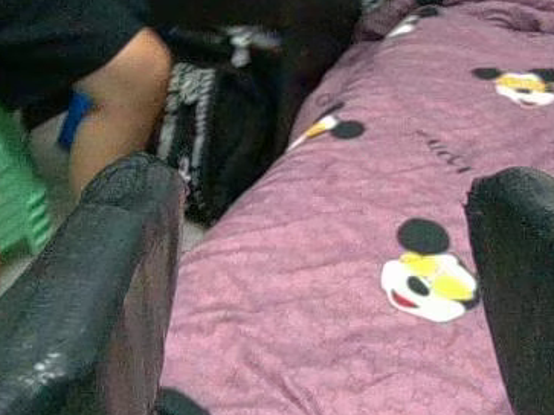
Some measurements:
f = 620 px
[request] Answer this for the image: the spot at pixel <133, 43> closer to the camera than the spot at pixel <292, 296>?
[reply] no
[request] Compared with the spot at pixel <325, 307>, is the spot at pixel <516, 19> farther from the camera?
[reply] yes
[request] distance from the spot at pixel <22, 199> to the spot at pixel <292, 296>? Answer in a sentence.
[reply] I get 68.6 centimeters.
[request] What is the distance between the camera and the spot at pixel <22, 199>? Tell me briefly.
[reply] Approximately 109.2 centimeters.
